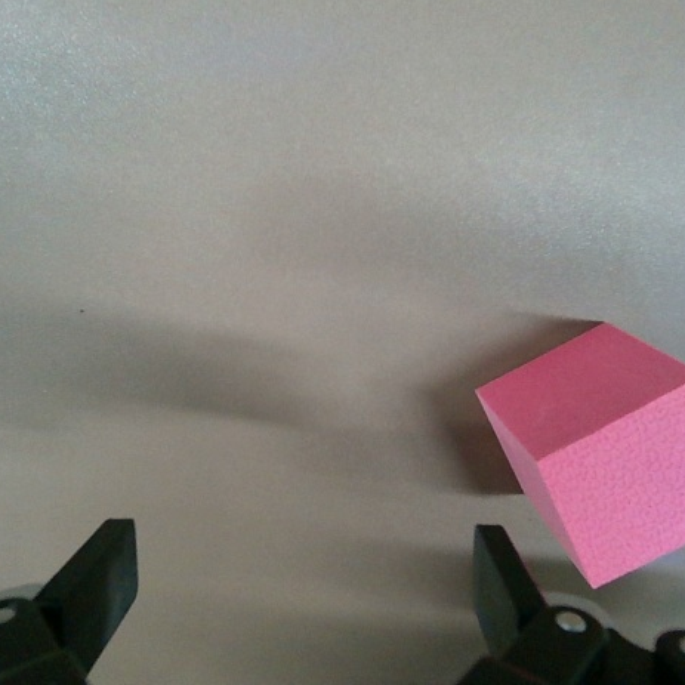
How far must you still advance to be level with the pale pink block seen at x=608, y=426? The approach depth from the fingertips to the pale pink block seen at x=608, y=426 is about 0.9 in.
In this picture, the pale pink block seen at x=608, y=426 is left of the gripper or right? To center on the pale pink block seen at x=608, y=426, the arm must translate right.
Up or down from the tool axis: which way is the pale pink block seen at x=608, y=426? In the gripper's own frame, pointing straight at the pale pink block seen at x=608, y=426 requires the gripper to move up.
